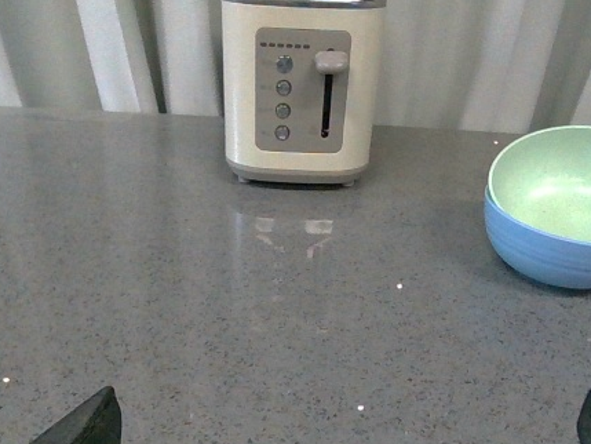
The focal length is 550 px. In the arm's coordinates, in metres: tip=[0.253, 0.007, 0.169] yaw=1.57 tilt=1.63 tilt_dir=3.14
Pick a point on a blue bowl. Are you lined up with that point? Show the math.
Blue bowl: pixel (551, 259)
Where the gripper would land if lowered straight down: below the picture
Offset right in the picture ~ 0.177 m
Offset up in the picture ~ 0.274 m
Picture right, in the arm's axes = (cos(yaw), sin(yaw)) = (cos(1.57), sin(1.57)) = (0.001, 1.000)
Picture up, in the arm's axes = (-sin(yaw), cos(yaw)) = (-1.000, 0.001)
Move = offset right * picture right + offset up * picture up = 0.177 * (0.001, 1.000) + 0.274 * (-1.000, 0.001) = (-0.274, 0.177) m
New position = tip + move = (0.253, 0.007) + (-0.274, 0.177) = (-0.021, 0.184) m
Length of the move = sqrt((-0.274)**2 + 0.177**2) = 0.326 m
Lined up (within 0.02 m)? 0.326 >= 0.02, so no
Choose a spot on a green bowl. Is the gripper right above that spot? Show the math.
Green bowl: pixel (588, 184)
Where the gripper would land if lowered straight down: below the picture
Offset right in the picture ~ 0.245 m
Offset up in the picture ~ 0.372 m
Picture right, in the arm's axes = (cos(yaw), sin(yaw)) = (cos(1.57), sin(1.57)) = (0.001, 1.000)
Picture up, in the arm's axes = (-sin(yaw), cos(yaw)) = (-1.000, 0.001)
Move = offset right * picture right + offset up * picture up = 0.245 * (0.001, 1.000) + 0.372 * (-1.000, 0.001) = (-0.372, 0.245) m
New position = tip + move = (0.253, 0.007) + (-0.372, 0.245) = (-0.119, 0.252) m
Length of the move = sqrt((-0.372)**2 + 0.245**2) = 0.445 m
Lined up (within 0.02 m)? 0.445 >= 0.02, so no
